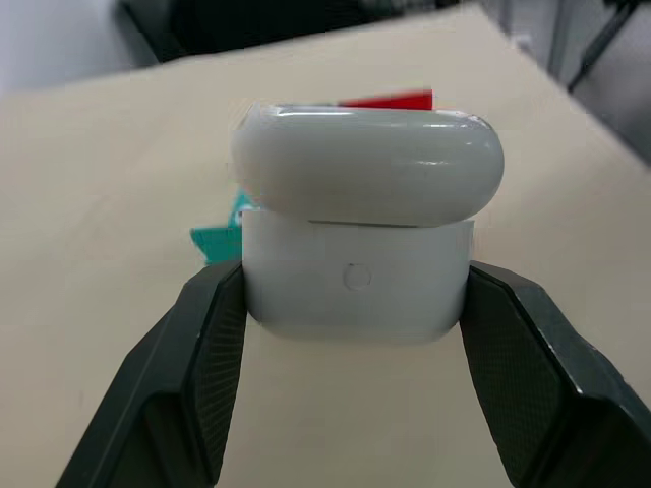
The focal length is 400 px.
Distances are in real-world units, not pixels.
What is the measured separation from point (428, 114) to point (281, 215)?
0.112 ft

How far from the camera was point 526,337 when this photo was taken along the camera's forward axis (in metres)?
0.066

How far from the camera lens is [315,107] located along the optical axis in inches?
2.94

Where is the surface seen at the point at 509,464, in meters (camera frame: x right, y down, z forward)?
(0.032, 0.038, 0.070)

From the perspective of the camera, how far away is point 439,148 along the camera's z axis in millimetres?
70

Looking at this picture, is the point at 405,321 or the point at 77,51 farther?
the point at 77,51

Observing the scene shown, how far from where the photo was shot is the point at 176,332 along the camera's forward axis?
0.211ft

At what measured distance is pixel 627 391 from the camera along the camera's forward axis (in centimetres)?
5.8

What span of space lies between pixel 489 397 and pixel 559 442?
0.018 metres

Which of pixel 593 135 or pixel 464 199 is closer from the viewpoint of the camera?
pixel 464 199

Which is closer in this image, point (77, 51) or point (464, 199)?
point (464, 199)

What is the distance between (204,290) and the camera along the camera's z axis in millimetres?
75

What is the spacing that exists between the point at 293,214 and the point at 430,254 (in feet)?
0.094

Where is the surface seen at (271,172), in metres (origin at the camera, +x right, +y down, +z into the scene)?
(-0.010, -0.014, 0.074)

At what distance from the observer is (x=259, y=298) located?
0.088 metres

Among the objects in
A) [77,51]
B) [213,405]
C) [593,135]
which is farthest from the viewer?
[77,51]

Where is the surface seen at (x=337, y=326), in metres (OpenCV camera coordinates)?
(0.002, 0.017, 0.086)

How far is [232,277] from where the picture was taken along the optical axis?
0.083 metres

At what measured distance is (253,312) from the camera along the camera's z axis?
9.0 centimetres

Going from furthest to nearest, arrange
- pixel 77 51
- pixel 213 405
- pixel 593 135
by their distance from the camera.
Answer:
pixel 77 51
pixel 593 135
pixel 213 405

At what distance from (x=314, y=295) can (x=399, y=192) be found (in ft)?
0.093

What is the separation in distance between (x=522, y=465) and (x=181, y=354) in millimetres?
59
